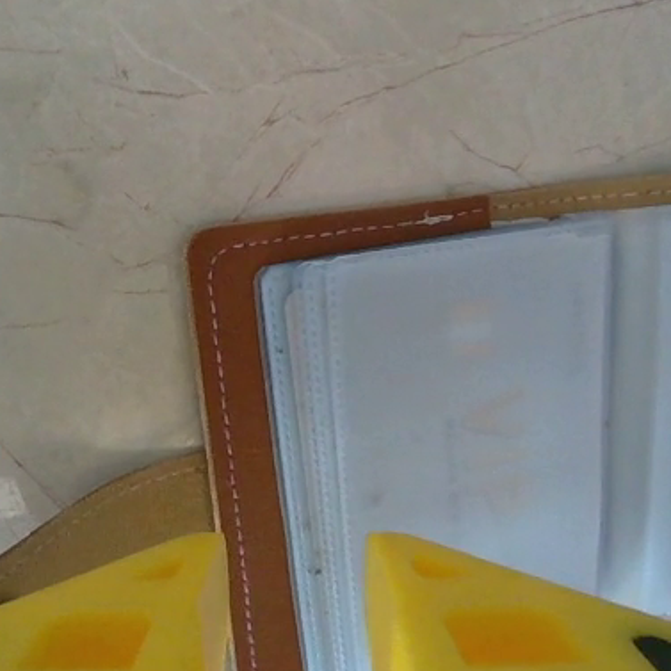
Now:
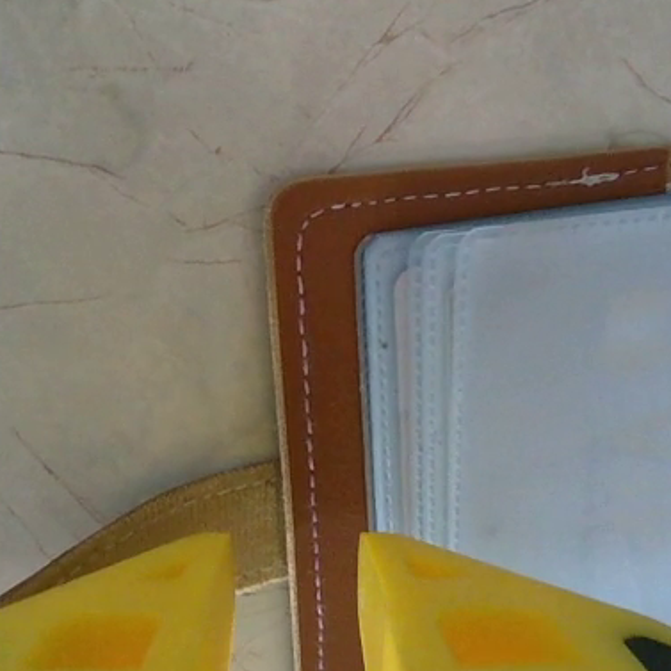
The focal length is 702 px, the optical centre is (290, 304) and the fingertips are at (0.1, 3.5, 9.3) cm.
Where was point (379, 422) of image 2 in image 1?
[281, 413]
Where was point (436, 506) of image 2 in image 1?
[330, 479]
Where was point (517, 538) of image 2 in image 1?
[397, 504]
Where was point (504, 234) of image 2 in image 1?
[360, 261]
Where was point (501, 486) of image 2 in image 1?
[375, 456]
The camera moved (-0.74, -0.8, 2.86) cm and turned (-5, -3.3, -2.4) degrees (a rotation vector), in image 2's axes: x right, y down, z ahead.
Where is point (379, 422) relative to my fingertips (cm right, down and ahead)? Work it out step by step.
Match in image 1: (281, 413)
Lens distortion: small
Without the rotation = (281, 413) rotated by (5, 3.3, 2.4) degrees = (318, 351)
Disparity in y = 351 - 422 = -71 px
Pixels from centre = 351 - 304 = 47 px
Depth = (focal length * move down - pixels from centre * move ahead) / disparity = (702 * (-0.8) - 47 * 2.86) / (-71) = (-561.6 - 134.42) / (-71) = -696.02 / (-71) = 9.8 cm
Right of the camera = (x - centre x) * depth / focal length = (379 - 290) * 9.8 / 702 = 1.2 cm
Down from the camera = (y - centre y) * depth / focal length = (422 - 304) * 9.8 / 702 = 1.6 cm
Offset = (right, down, depth) - fingertips = (1.2, 1.6, 9.8) - (0.1, 3.5, 9.3) = (1.1, -1.9, 0.5) cm
Would closing now pinch that exact spot? maybe
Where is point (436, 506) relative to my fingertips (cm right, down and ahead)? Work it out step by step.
Match in image 1: (330, 479)
Lens distortion: small
Without the rotation = (330, 479) rotated by (5, 3.3, 2.4) degrees = (364, 418)
Disparity in y = 418 - 506 = -88 px
Pixels from centre = 418 - 304 = 114 px
Depth = (focal length * move down - pixels from centre * move ahead) / disparity = (702 * (-0.8) - 114 * 2.86) / (-88) = (-561.6 - 326.04) / (-88) = -887.64 / (-88) = 10.1 cm
Right of the camera = (x - centre x) * depth / focal length = (436 - 290) * 10.1 / 702 = 2.1 cm
Down from the camera = (y - centre y) * depth / focal length = (506 - 304) * 10.1 / 702 = 2.9 cm
Offset = (right, down, depth) - fingertips = (2.1, 2.9, 10.1) - (0.1, 3.5, 9.3) = (2.0, -0.6, 0.8) cm
Would closing now pinch that exact spot? maybe
